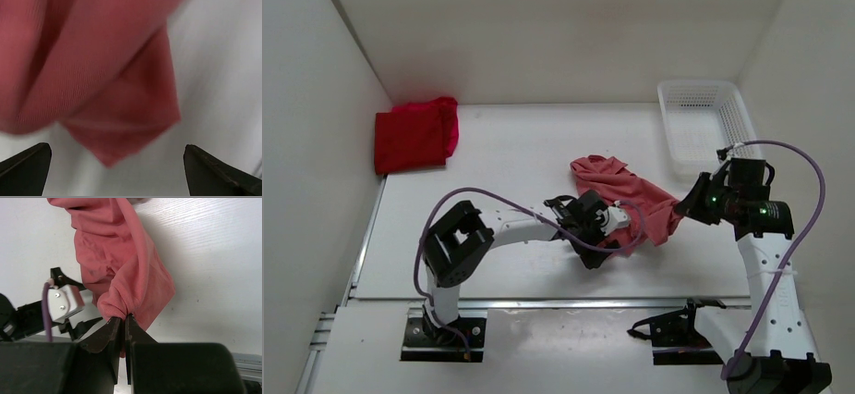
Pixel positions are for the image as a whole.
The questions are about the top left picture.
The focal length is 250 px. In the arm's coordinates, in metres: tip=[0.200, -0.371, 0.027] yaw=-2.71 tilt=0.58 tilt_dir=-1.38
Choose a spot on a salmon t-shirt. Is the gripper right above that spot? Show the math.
Salmon t-shirt: at (86, 52)
Going straight down, the gripper lands at: (113, 140)
Offset right in the picture ≈ -0.014 m
Offset up in the picture ≈ 0.057 m
Picture right, in the arm's axes = (cos(yaw), sin(yaw)) = (cos(-2.71), sin(-2.71)) = (-0.908, -0.418)
Picture up, in the arm's axes = (-sin(yaw), cos(yaw)) = (0.418, -0.908)
Move = offset right × picture right + offset up × picture up = -0.014 × (-0.908, -0.418) + 0.057 × (0.418, -0.908) = (0.037, -0.046) m
Goal = tip + move = (0.200, -0.371) + (0.037, -0.046) = (0.237, -0.417) m
Distance to move = √(0.037² + (-0.046)²) = 0.059 m
Lined up (within 0.02 m)? 0.059 ≥ 0.02, so no
